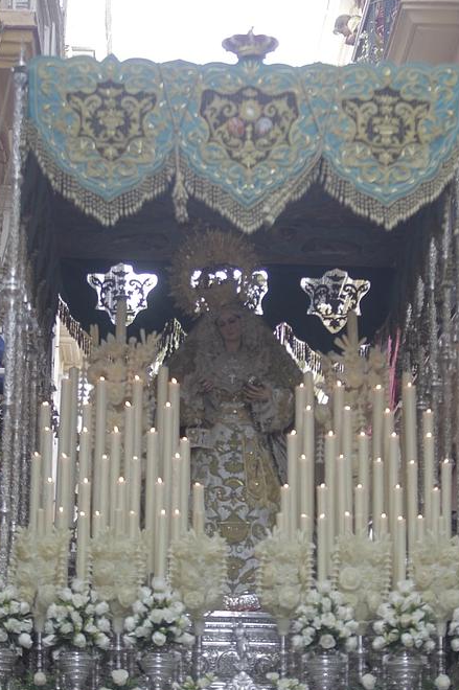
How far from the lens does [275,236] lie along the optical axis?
990 cm

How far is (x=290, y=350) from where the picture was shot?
34.2ft

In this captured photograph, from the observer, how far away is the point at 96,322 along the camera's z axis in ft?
33.4

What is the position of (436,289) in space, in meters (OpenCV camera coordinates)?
(1.08, -0.29, 9.09)

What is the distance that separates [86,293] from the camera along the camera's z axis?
10.2m

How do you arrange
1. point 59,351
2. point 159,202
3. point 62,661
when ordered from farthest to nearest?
1. point 59,351
2. point 159,202
3. point 62,661

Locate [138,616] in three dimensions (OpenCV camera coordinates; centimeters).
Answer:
(-40, 121, 772)

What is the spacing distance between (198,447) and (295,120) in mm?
2172

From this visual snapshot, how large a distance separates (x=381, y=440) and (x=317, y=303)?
6.16ft

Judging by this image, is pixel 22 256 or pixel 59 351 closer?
pixel 22 256

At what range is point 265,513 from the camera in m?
9.44

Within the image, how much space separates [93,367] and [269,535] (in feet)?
5.66

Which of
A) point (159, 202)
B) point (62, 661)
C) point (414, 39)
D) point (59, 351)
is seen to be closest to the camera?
point (62, 661)

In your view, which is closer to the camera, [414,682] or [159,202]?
[414,682]

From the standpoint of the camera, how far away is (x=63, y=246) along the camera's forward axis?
9926mm

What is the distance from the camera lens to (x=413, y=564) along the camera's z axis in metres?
7.89

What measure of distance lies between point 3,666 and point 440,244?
312 cm

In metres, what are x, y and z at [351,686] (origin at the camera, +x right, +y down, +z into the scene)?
(0.56, 1.55, 7.88)

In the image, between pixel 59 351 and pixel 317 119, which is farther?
pixel 59 351

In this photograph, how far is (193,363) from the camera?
9.74m

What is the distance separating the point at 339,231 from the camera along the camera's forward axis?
9743 mm

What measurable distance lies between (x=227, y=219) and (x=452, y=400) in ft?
4.94

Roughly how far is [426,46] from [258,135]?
274 inches
